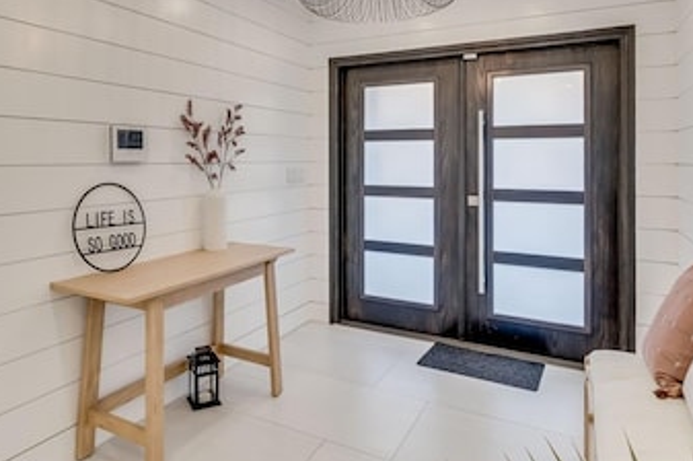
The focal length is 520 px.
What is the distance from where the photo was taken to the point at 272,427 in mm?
2589

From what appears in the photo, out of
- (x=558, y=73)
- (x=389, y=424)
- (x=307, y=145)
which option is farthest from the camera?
(x=307, y=145)

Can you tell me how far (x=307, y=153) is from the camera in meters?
3.94

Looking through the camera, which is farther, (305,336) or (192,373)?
(305,336)

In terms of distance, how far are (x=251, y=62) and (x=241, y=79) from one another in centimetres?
17

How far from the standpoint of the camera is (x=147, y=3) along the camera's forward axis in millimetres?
2342

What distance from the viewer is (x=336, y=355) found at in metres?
3.51

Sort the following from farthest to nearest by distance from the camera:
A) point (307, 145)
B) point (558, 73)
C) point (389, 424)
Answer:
point (307, 145) → point (558, 73) → point (389, 424)

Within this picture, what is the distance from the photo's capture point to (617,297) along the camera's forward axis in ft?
11.1

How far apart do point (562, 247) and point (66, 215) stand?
289cm

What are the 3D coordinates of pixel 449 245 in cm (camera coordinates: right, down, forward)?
(68, 8, 374)

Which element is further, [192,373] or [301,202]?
[301,202]

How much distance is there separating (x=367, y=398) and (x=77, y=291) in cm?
164

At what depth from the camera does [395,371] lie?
3307 mm

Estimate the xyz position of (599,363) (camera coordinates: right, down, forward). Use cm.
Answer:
(98, 50, 229)

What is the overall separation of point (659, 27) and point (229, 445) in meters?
3.17

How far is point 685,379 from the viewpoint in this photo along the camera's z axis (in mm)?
1816

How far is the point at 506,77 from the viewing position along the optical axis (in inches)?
135

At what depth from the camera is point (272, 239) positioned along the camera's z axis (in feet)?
11.8

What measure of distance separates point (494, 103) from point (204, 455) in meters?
2.67

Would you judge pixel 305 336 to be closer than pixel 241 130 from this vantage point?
No

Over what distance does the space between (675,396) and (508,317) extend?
1.77m

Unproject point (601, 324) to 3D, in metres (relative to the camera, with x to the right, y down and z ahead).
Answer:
(1.50, 0.53, 3.45)
